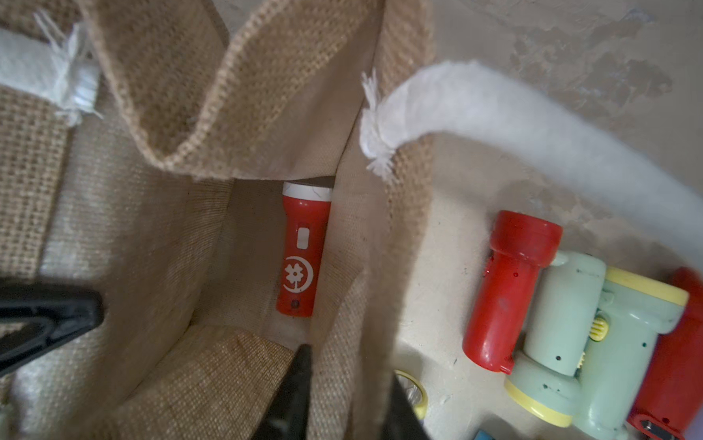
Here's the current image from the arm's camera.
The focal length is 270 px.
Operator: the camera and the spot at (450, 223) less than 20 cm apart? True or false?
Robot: False.
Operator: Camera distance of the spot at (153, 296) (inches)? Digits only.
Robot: 5.8
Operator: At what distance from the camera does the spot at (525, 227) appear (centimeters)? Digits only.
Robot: 20.9
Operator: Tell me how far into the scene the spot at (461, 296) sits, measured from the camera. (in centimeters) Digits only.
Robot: 25.5
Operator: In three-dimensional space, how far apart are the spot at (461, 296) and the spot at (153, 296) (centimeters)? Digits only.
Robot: 24.2
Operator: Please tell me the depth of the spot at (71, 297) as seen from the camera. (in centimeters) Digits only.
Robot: 9.2
